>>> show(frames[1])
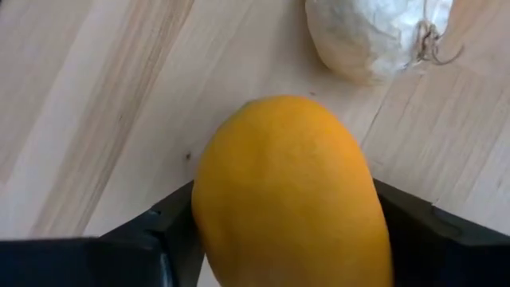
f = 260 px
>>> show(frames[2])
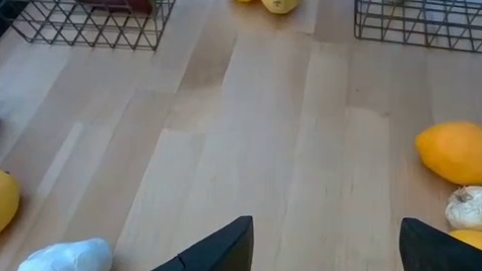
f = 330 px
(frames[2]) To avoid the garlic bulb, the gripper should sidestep right.
